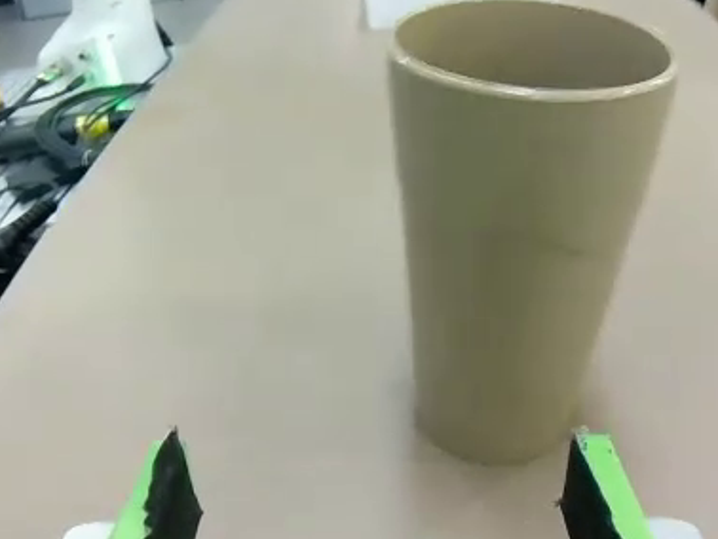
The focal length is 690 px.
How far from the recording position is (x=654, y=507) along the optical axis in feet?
0.775

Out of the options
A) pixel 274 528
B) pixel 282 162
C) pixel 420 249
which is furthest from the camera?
pixel 282 162

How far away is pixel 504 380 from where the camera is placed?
22.5 centimetres

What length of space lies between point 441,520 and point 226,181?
27.4cm

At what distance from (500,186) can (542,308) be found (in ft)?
0.150

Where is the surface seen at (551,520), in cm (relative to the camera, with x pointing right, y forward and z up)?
(7.1, 23.7, -9.3)

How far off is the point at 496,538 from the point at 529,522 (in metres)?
0.014

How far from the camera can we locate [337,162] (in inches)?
17.88

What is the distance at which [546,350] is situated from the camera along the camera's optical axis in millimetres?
215

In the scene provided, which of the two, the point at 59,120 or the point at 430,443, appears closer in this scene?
the point at 430,443

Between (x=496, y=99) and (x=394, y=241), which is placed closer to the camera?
(x=496, y=99)

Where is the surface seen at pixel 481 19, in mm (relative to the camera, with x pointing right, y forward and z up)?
(41, 220, 84)

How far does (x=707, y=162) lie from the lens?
1.433 ft

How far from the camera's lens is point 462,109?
167 millimetres

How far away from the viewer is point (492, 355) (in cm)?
21.8

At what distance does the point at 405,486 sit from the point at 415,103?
0.486 feet

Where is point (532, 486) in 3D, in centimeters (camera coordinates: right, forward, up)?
(6.6, 25.0, -8.3)

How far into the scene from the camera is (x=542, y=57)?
22.5 cm

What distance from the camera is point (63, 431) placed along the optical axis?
0.922 feet

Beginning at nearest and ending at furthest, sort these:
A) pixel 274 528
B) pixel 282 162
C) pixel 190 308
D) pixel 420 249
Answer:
1. pixel 420 249
2. pixel 274 528
3. pixel 190 308
4. pixel 282 162

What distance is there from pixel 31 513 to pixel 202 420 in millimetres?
84

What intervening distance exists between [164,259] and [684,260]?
290 millimetres

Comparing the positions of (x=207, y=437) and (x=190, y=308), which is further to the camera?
(x=190, y=308)
